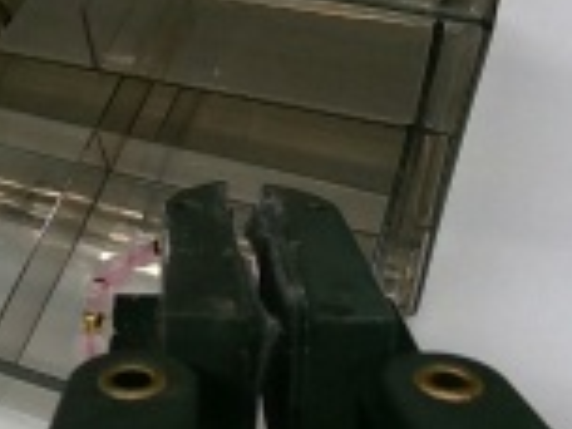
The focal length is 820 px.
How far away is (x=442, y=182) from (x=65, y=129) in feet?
0.30

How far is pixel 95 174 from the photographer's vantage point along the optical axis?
0.21m

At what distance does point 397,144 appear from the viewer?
17.4 cm

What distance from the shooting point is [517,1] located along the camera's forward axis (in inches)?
11.99

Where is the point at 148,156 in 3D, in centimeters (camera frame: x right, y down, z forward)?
(-3.5, -1.5, 20.5)

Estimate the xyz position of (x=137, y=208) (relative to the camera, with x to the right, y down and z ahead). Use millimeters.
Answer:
(-41, -2, 220)

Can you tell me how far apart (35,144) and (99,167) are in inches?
0.71

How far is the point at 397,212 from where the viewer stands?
173 millimetres

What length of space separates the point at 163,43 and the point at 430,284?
10.6cm

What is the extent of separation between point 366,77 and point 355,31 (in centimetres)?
1.2

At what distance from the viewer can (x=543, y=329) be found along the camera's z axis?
0.23 meters

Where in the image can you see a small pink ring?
(118, 284)

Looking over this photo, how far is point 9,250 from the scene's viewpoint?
0.24 metres

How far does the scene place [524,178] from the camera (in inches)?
10.10

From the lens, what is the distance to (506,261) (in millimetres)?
239
